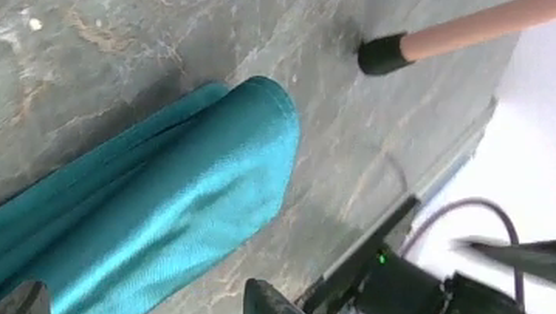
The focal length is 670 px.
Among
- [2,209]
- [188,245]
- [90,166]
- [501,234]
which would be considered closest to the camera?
[2,209]

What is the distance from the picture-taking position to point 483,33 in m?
0.326

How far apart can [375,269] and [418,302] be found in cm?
4.4

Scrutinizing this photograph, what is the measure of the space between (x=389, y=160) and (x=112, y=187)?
35.9 centimetres

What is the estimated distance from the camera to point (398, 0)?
381 mm

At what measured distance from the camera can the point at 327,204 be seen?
457 millimetres

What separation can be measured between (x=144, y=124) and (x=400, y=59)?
0.569 ft

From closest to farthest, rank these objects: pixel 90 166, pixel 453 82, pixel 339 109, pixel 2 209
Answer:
pixel 2 209
pixel 90 166
pixel 339 109
pixel 453 82

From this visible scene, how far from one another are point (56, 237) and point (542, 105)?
2.289ft

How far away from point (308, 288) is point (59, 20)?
0.389 metres

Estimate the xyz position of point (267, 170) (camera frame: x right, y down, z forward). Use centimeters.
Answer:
(-0.5, 0.5, 23.8)

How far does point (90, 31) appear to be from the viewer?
0.183 m

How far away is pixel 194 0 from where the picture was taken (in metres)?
0.219

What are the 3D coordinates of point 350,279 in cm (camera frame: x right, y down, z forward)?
(5.9, 10.5, 58.5)

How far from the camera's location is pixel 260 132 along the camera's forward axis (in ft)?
0.728

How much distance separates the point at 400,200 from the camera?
0.639 metres

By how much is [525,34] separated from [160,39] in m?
0.626

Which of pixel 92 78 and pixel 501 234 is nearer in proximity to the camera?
pixel 92 78

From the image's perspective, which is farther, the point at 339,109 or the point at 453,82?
the point at 453,82

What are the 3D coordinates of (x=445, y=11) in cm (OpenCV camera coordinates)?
(10.3, -9.2, 46.4)

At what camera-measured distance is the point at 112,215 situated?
0.193 metres

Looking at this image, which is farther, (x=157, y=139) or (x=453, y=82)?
(x=453, y=82)

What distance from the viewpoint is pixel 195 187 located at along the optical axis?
209 millimetres
